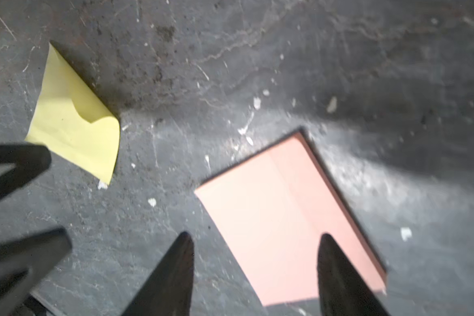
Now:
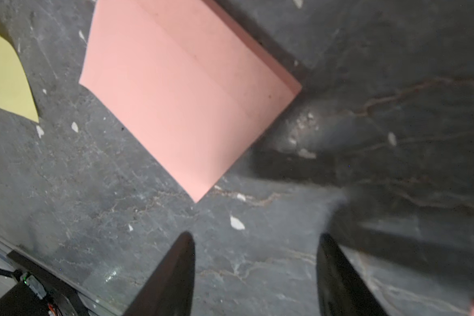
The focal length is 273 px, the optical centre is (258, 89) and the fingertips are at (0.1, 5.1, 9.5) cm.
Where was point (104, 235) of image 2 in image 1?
[127, 283]
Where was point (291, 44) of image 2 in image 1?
[393, 261]
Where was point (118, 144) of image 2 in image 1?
[196, 233]
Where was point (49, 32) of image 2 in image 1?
[171, 138]
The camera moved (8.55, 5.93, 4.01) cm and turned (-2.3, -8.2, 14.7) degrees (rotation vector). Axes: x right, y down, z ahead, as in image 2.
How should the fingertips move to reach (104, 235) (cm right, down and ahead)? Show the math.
In image 1: (127, 283)
Lens distortion: small
Corrected for the turn = (127, 283) rotated by (2.3, 8.2, -14.7) degrees = (222, 279)
Shift in x = 222 - 104 = 118 px
Pixels from centre = 222 - 258 = -36 px
Depth = (focal length * move right - pixels from centre * move ahead) / shift = (273 * 8.55 - (-36) * 4.01) / 118 = (2334.15 - (-144.36)) / 118 = 2478.51 / 118 = 21.0 cm
Right of the camera ≈ -11.9 cm
Down from the camera ≈ 10.6 cm
From the fingertips = (right, down, depth) - fingertips = (-11.9, 10.6, 21.0) - (0.1, 5.1, 9.5) = (-12.0, 5.5, 11.5) cm
Between the fingers? no
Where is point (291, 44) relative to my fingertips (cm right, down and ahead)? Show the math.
In image 1: (393, 261)
Lens distortion: small
Corrected for the turn = (393, 261) rotated by (2.3, 8.2, -14.7) degrees = (484, 214)
Shift in x = 484 - 291 = 193 px
Pixels from centre = 484 - 258 = 226 px
Depth = (focal length * move right - pixels from centre * move ahead) / shift = (273 * 8.55 - 226 * 4.01) / 193 = (2334.15 - 906.26) / 193 = 1427.89 / 193 = 7.4 cm
Right of the camera = (x - centre x) * depth / focal length = (291 - 258) * 7.4 / 273 = 0.9 cm
Down from the camera = (y - centre y) * depth / focal length = (44 - 89) * 7.4 / 273 = -1.2 cm
From the fingertips = (right, down, depth) - fingertips = (0.9, -1.2, 7.4) - (0.1, 5.1, 9.5) = (0.8, -6.3, -2.1) cm
Between the fingers? no
